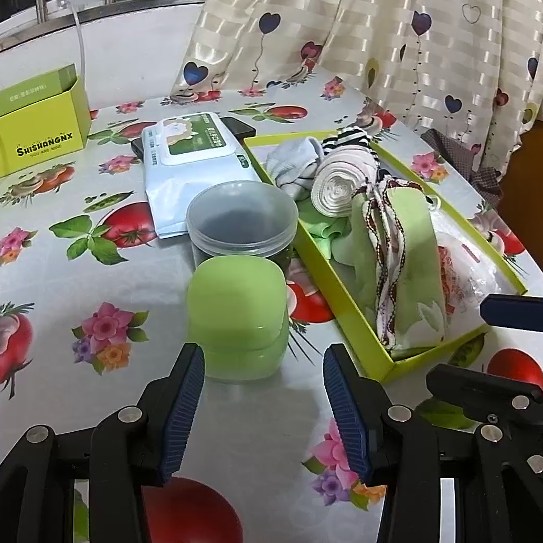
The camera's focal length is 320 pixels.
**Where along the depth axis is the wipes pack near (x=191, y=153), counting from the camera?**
About 24.5 cm

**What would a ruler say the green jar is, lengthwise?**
About 6.8 cm

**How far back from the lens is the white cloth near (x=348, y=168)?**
About 21.5 cm

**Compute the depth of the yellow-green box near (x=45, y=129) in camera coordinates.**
About 35.8 cm

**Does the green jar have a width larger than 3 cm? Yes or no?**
Yes

